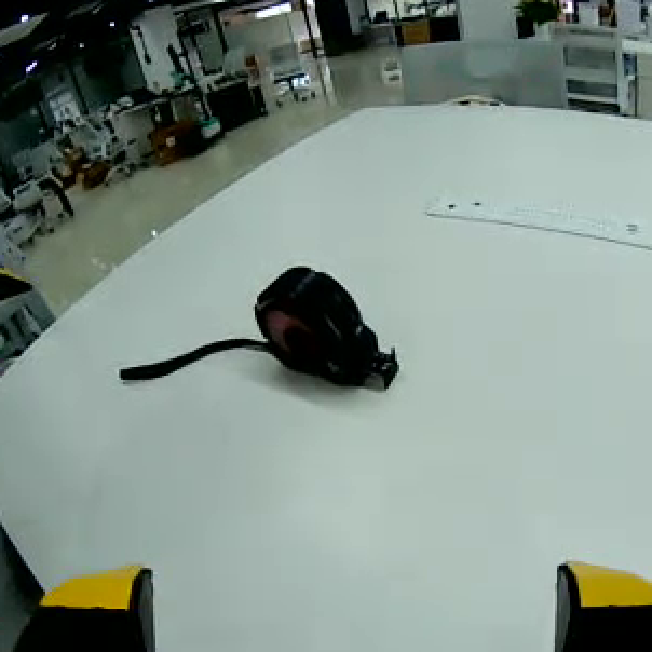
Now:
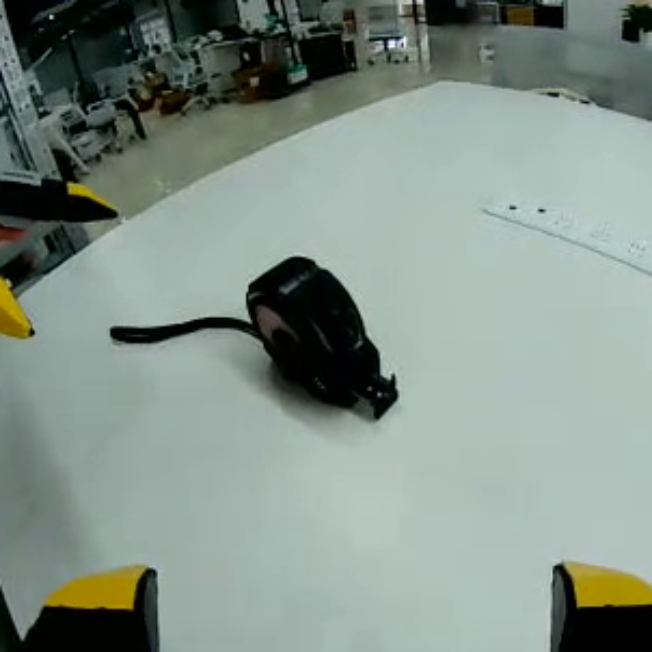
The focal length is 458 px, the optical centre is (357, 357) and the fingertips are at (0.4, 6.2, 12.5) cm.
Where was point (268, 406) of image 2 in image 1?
[288, 400]
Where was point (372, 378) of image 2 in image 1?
[374, 356]
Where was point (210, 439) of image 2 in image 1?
[244, 438]
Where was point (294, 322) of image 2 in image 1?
[305, 317]
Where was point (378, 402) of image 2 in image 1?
[385, 374]
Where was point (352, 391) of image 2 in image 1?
[363, 369]
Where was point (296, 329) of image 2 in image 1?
[308, 322]
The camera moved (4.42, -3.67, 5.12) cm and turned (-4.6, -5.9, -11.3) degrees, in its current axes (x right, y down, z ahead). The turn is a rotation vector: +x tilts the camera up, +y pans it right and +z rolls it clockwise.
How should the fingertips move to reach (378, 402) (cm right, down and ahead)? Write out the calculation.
Match in image 1: (385, 374)
Lens distortion: small
Corrected for the turn = (385, 374) rotated by (4.6, 5.9, 11.3) degrees = (432, 347)
Disparity in y = 347 - 402 = -55 px
Pixels from centre = 347 - 357 = -10 px
Depth = (focal length · move down - pixels from centre · move ahead) / disparity = (458 · (-3.67) - (-10) · 5.12) / (-55) = (-1680.86 - (-51.2)) / (-55) = -1629.66 / (-55) = 29.6 cm
Right of the camera = (x - centre x) · depth / focal length = (378 - 357) · 29.6 / 458 = 1.4 cm
Down from the camera = (y - centre y) · depth / focal length = (402 - 357) · 29.6 / 458 = 2.9 cm
From the fingertips = (right, down, depth) - fingertips = (1.4, 2.9, 29.6) - (0.4, 6.2, 12.5) = (1.0, -3.3, 17.1) cm
Between the fingers? no
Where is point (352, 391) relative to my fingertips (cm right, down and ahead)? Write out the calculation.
Match in image 1: (363, 369)
Lens distortion: small
Corrected for the turn = (363, 369) rotated by (4.6, 5.9, 11.3) degrees = (411, 338)
Disparity in x = 411 - 352 = 59 px
Pixels from centre = 411 - 357 = 54 px
Depth = (focal length · move right - pixels from centre · move ahead) / disparity = (458 · 4.42 - 54 · 5.12) / 59 = (2024.36 - 276.48) / 59 = 1747.88 / 59 = 29.6 cm
Right of the camera = (x - centre x) · depth / focal length = (352 - 357) · 29.6 / 458 = -0.3 cm
Down from the camera = (y - centre y) · depth / focal length = (391 - 357) · 29.6 / 458 = 2.2 cm
From the fingertips = (right, down, depth) - fingertips = (-0.3, 2.2, 29.6) - (0.4, 6.2, 12.5) = (-0.7, -4.0, 17.1) cm
Between the fingers? no
